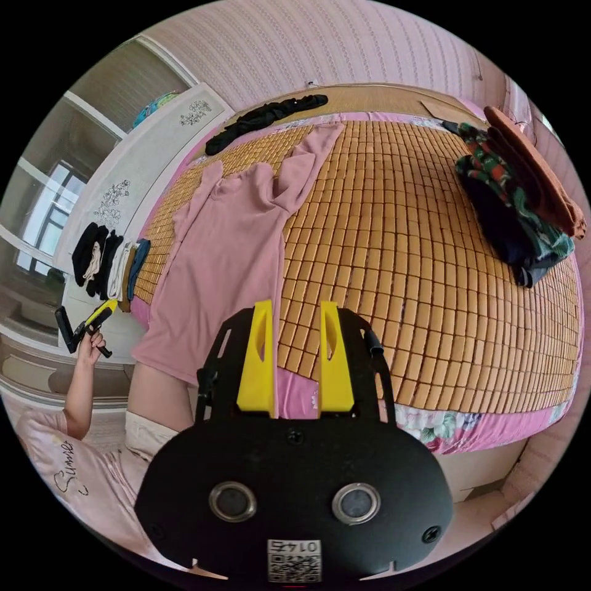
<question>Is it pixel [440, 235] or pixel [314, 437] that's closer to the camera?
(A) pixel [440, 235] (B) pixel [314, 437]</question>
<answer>B</answer>
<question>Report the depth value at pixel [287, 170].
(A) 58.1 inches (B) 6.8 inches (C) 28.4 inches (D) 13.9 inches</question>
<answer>D</answer>
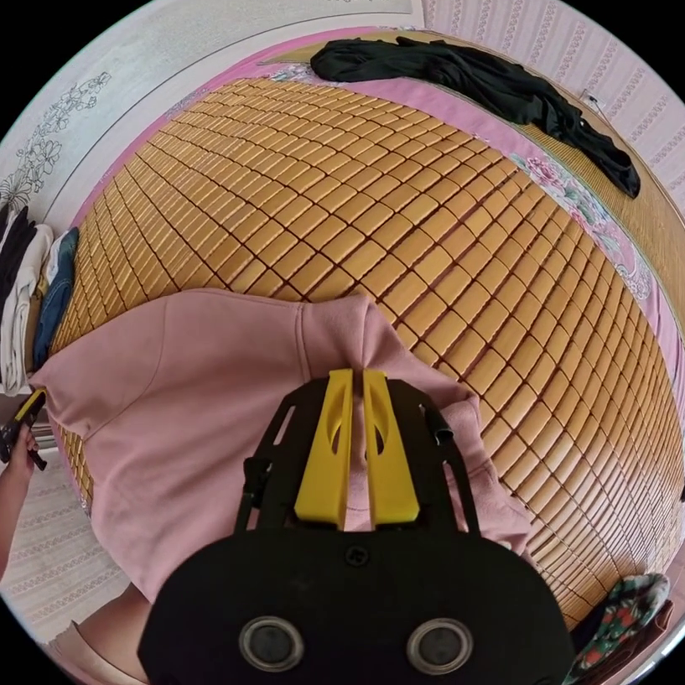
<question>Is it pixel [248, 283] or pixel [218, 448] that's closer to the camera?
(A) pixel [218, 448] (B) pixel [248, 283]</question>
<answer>A</answer>
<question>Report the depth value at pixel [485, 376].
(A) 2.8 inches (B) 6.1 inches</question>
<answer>B</answer>
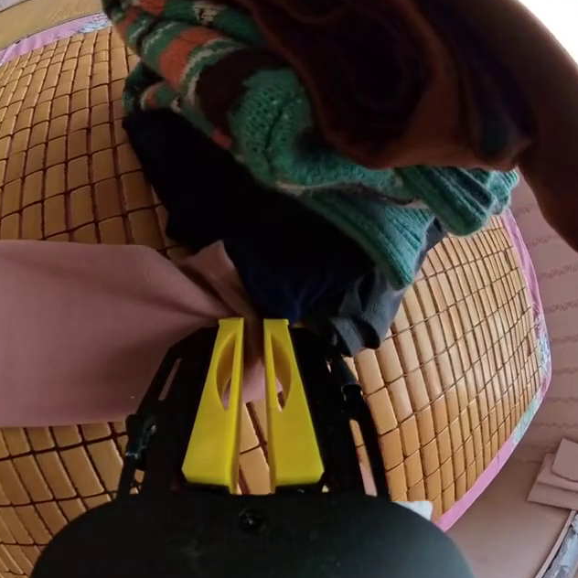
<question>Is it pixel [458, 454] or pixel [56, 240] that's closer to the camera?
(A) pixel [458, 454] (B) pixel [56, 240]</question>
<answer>B</answer>
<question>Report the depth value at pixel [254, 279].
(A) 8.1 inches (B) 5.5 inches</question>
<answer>B</answer>
